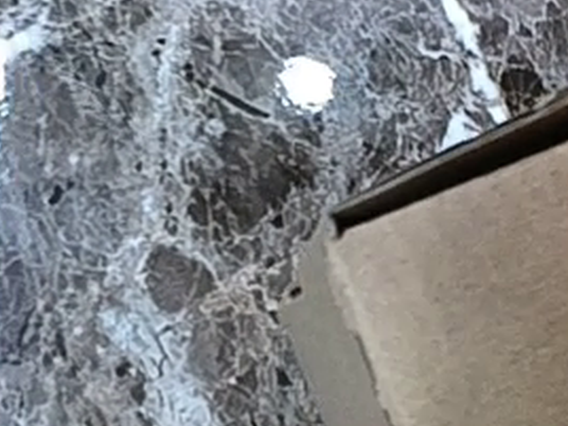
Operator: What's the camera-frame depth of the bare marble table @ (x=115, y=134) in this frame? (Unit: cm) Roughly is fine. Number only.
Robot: 18
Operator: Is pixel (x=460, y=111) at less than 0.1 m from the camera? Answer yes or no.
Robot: no
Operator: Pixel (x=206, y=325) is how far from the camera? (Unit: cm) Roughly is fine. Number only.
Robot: 17
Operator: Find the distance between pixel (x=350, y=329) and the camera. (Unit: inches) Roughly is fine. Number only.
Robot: 3
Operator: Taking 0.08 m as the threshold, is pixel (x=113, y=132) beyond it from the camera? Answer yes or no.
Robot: yes
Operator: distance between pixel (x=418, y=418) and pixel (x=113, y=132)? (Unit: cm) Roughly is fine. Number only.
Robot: 13
